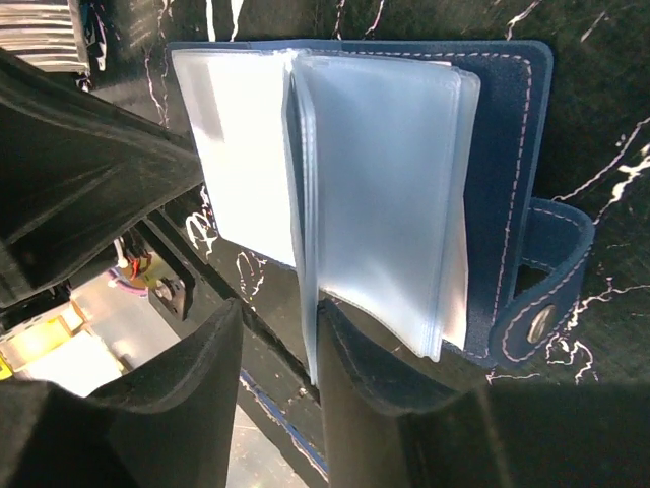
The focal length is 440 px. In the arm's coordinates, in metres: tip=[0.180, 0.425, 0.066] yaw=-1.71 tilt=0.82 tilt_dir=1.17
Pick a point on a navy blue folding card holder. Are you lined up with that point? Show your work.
Navy blue folding card holder: pixel (528, 231)
Where the gripper would land if it went straight down: (365, 241)
Gap right in the picture ≈ 0.053 m
Gap up in the picture ≈ 0.037 m
Picture right, in the arm's axes = (cos(yaw), sin(yaw)) = (cos(-1.71), sin(-1.71)) = (-0.139, -0.990)
Picture up, in the arm's axes = (-sin(yaw), cos(yaw)) = (0.990, -0.139)
Move = gap right * picture right + gap up * picture up = 0.053 * (-0.139, -0.990) + 0.037 * (0.990, -0.139) = (0.029, -0.058) m
Target = tip + move = (0.180, 0.425) + (0.029, -0.058) = (0.209, 0.367) m
Length of the move = sqrt(0.029^2 + (-0.058)^2) = 0.065 m
Lined up (within 0.02 m)? 0.065 >= 0.02, so no
